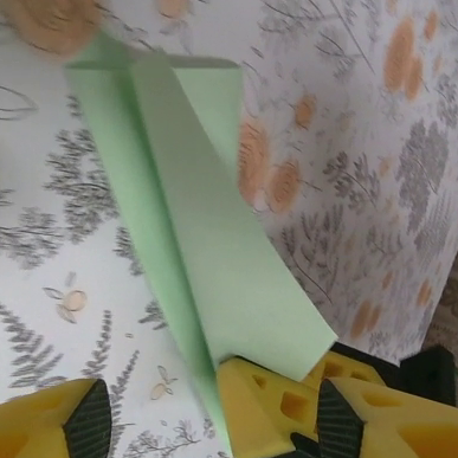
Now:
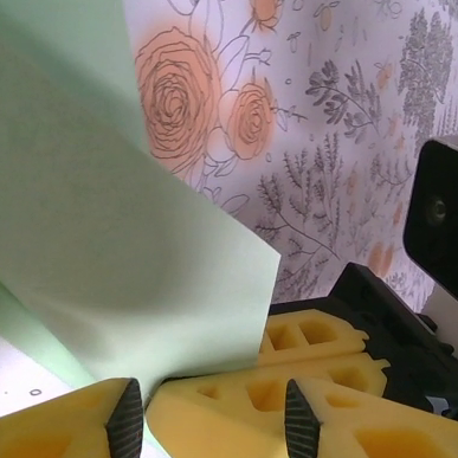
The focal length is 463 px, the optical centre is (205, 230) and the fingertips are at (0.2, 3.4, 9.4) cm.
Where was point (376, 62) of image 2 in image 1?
[380, 155]
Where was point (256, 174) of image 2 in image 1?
[280, 224]
